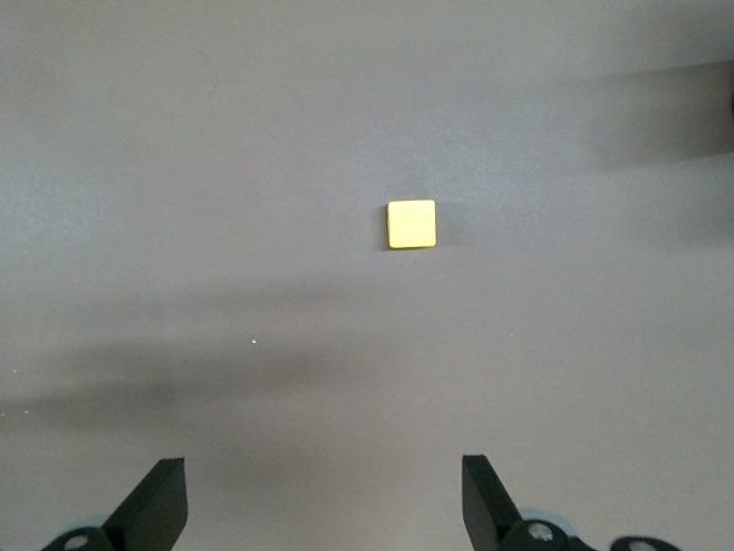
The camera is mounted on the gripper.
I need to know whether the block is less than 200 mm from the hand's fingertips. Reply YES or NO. NO
